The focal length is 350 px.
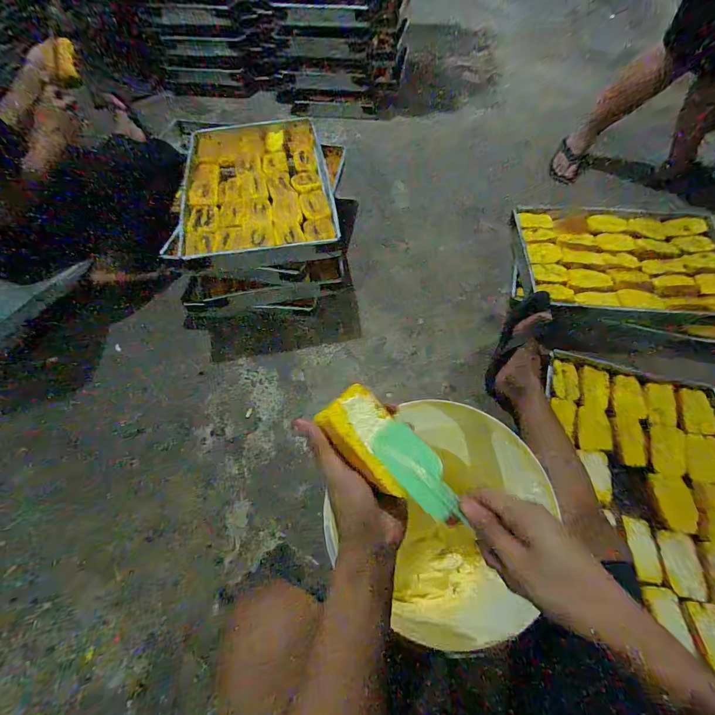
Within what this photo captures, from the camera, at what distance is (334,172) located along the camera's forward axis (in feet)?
4.147

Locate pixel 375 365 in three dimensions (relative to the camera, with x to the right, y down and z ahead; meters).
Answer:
(0.055, 0.025, 1.047)

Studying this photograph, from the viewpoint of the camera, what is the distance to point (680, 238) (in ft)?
3.769

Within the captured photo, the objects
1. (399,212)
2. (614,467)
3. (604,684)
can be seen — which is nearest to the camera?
(604,684)

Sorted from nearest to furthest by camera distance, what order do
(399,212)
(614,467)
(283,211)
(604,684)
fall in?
1. (604,684)
2. (614,467)
3. (283,211)
4. (399,212)

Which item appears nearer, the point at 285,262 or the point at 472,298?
the point at 285,262

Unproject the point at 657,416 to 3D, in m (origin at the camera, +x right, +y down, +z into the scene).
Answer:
(0.764, 0.152, 0.891)

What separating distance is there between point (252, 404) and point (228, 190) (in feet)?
2.143

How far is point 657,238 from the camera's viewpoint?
46.44 inches

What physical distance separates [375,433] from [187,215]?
0.941 m

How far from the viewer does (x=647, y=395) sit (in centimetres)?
92.1

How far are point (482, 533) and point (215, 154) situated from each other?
1318 mm

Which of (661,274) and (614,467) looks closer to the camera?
(614,467)

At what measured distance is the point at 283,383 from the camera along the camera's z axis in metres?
1.001

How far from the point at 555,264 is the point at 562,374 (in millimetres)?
384

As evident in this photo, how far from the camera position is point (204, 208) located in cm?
100.2

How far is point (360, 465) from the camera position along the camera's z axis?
0.318 m

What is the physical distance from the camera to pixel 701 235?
1107 millimetres

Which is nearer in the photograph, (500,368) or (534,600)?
(534,600)

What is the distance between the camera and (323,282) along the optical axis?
3.347 feet

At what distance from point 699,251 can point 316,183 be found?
1.256 m

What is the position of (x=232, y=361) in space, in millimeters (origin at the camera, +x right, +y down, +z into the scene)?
(-345, 12, 963)

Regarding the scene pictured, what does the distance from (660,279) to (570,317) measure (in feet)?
1.075
